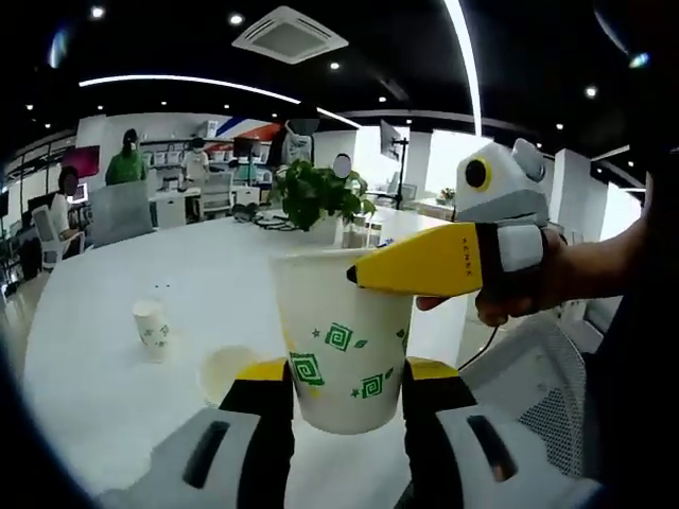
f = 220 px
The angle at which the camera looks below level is 21°.
